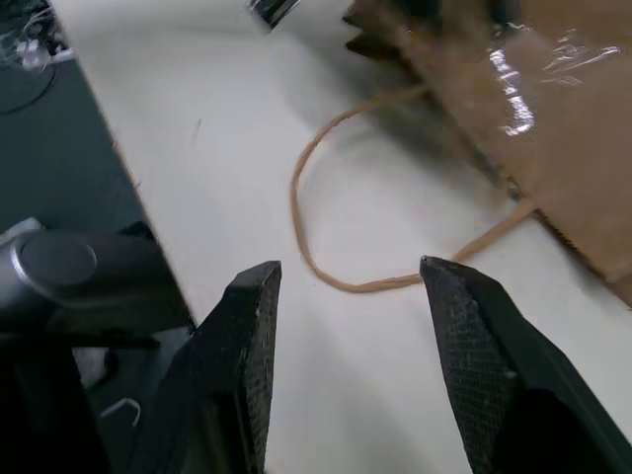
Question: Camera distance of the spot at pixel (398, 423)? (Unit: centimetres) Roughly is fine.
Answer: ~13 centimetres

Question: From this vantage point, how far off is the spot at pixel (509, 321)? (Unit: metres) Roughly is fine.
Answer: ~0.07 metres

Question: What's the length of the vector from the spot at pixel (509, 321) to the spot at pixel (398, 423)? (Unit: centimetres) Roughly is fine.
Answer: ~8 centimetres

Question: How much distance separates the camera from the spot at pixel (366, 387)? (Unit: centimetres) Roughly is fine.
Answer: ~14 centimetres

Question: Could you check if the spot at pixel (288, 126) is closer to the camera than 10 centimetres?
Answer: no

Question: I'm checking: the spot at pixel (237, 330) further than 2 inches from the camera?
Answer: yes

